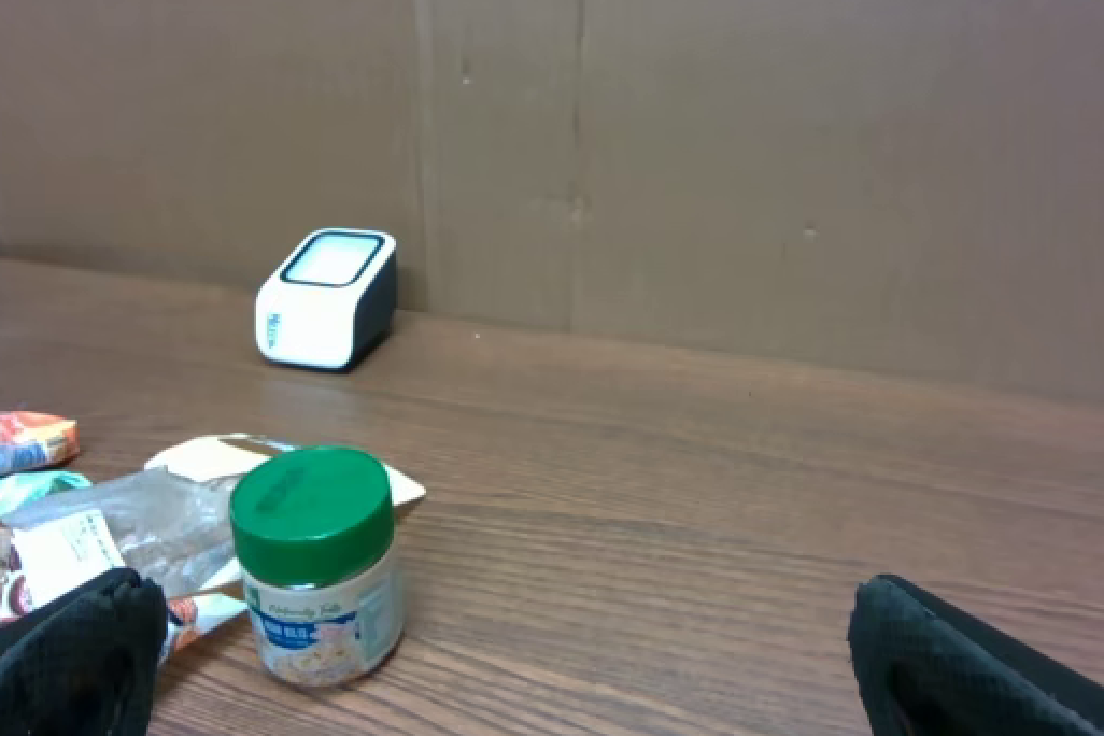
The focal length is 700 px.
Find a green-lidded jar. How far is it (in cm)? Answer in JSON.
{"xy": [308, 502], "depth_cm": 28.5}
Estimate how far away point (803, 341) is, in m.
0.595
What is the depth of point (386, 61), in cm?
62.0
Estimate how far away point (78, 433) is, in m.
0.491
